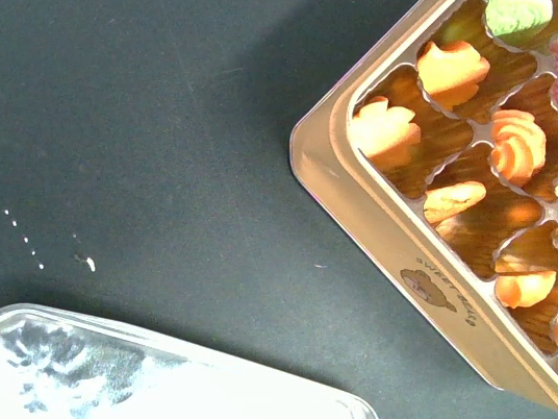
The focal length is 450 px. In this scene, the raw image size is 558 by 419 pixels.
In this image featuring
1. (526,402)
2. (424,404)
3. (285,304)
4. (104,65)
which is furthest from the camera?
(526,402)

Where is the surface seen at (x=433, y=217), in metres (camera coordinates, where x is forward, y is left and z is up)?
(0.197, -0.063, -0.003)

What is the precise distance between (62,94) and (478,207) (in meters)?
0.18

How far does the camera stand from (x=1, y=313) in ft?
0.55

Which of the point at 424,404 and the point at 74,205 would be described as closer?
the point at 74,205

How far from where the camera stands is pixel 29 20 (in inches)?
7.11

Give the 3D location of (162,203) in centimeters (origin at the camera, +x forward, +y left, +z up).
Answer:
(19.6, 5.2, 0.3)

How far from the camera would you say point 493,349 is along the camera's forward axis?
0.20 m

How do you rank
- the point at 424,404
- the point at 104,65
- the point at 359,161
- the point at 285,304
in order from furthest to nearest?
the point at 424,404 > the point at 285,304 > the point at 104,65 > the point at 359,161

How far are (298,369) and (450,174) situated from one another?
0.359 ft

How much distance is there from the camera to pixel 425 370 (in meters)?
0.24

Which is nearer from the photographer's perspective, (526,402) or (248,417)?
(248,417)

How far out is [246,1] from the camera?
21.4 cm

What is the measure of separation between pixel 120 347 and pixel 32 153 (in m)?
0.09

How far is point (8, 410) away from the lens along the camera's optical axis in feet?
0.56

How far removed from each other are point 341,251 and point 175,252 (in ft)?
0.26

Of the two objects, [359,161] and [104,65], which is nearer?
[359,161]

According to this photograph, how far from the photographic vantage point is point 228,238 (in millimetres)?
205

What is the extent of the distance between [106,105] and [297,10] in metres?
0.10

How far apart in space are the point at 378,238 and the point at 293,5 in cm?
11.8

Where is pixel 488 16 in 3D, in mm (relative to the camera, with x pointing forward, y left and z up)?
(204, -89, 83)

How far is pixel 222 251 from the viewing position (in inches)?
8.03

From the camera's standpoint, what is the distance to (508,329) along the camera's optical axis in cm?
18.3
